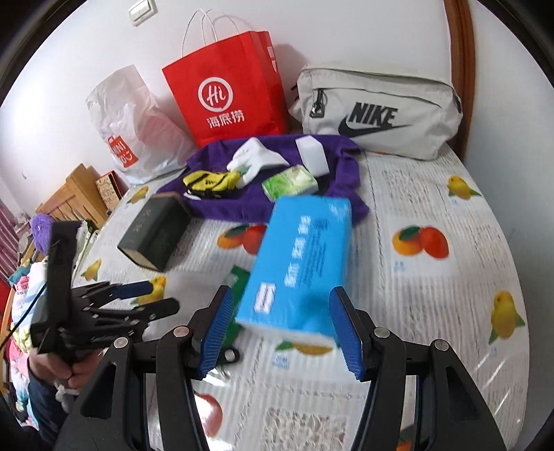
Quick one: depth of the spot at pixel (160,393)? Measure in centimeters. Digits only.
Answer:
4.3
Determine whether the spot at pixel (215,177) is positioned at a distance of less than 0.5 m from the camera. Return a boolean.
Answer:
true
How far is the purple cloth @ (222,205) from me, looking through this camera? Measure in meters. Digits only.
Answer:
0.309
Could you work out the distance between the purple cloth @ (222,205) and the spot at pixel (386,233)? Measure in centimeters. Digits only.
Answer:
23.6
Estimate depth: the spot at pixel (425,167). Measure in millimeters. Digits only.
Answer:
324
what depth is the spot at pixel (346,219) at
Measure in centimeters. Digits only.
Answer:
21.3
